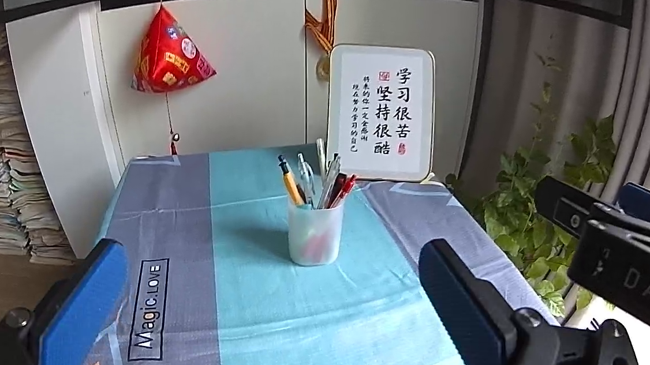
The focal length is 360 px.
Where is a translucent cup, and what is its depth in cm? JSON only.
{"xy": [312, 229], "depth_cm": 40.9}
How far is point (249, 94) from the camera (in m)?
0.888
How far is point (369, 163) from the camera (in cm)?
60.9
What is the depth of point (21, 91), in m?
0.743
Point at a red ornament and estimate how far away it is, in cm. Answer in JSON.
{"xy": [171, 62], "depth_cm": 70.4}
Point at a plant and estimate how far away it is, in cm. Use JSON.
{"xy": [540, 249], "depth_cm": 61.0}
